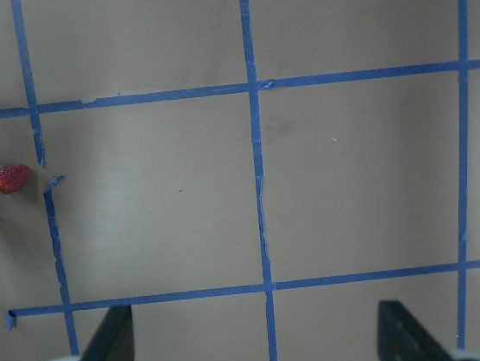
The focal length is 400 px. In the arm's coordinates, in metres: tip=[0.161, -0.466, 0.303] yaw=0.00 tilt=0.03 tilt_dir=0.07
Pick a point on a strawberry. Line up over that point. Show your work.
Strawberry: pixel (9, 178)
Spot straight below the gripper: (228, 190)
Gap right in the image: about -0.235 m
Gap up in the image: about 0.023 m
Image right, in the arm's axes = (cos(yaw), sin(yaw)) = (cos(0.00), sin(0.00)) = (1.000, 0.000)
Image up, in the arm's axes = (-sin(yaw), cos(yaw)) = (0.000, 1.000)
Move = gap right * image right + gap up * image up = -0.235 * (1.000, 0.000) + 0.023 * (0.000, 1.000) = (-0.235, 0.023) m
Goal = tip + move = (0.161, -0.466) + (-0.235, 0.023) = (-0.074, -0.443) m
Distance to move = sqrt((-0.235)^2 + 0.023^2) = 0.236 m
Lined up before the move (within 0.02 m)? 0.236 >= 0.02, so no
